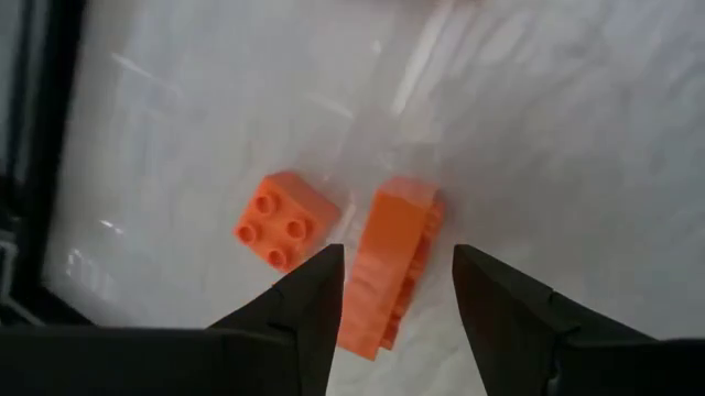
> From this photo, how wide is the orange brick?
Approx. 2.4 centimeters.
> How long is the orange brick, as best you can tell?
Approx. 7.1 centimeters.
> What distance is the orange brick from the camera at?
Approx. 12.2 centimeters.
